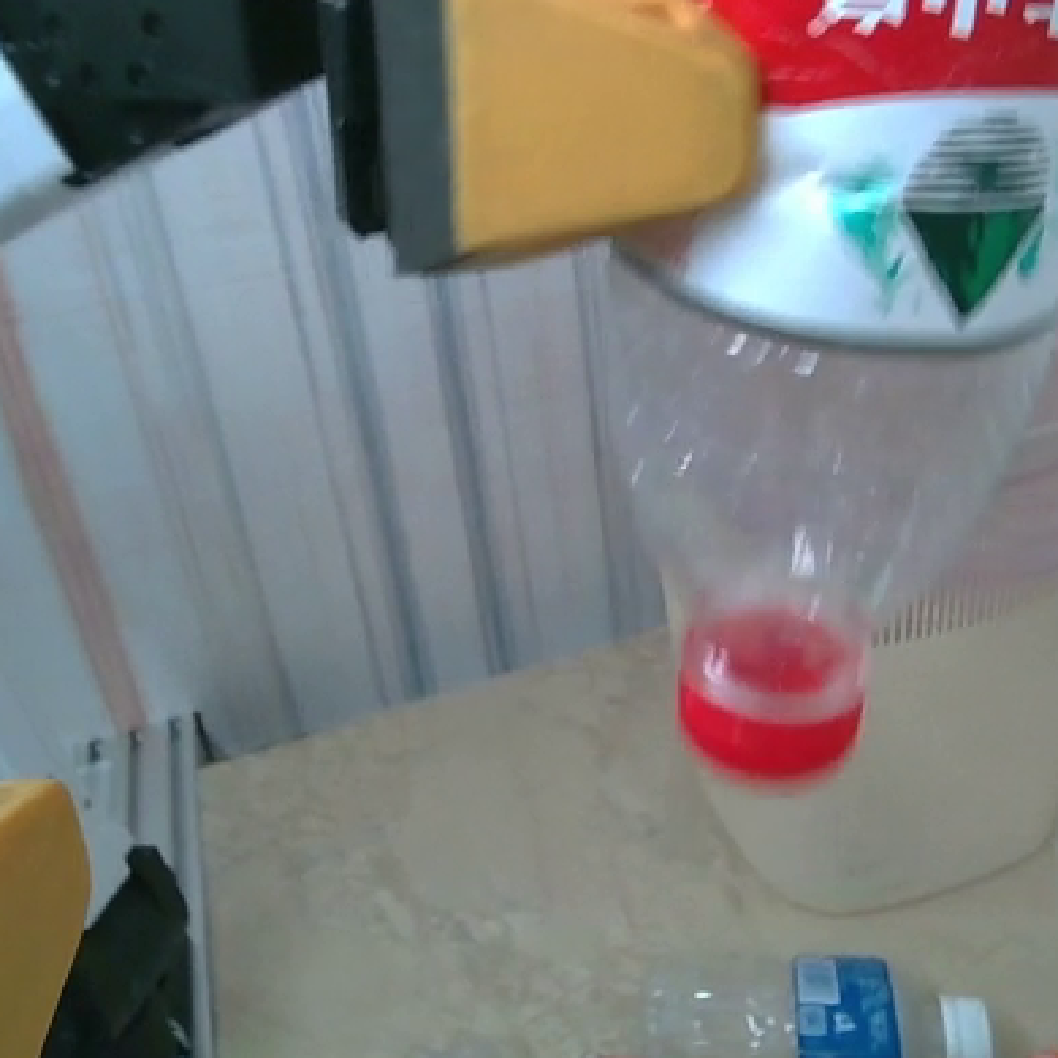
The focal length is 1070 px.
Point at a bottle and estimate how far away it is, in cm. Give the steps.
Pixel: (820, 1029)
Edge pixels: (647, 1030), (988, 1030)
Span in the image = 988 - 647 = 341 px
True span ~ 16.7 cm
Depth = focal length * true span / span in the image = 1070 * 16.7 / 341 = 52.4 cm
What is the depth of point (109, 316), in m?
0.72
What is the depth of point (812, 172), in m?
0.12
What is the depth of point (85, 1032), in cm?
47.6
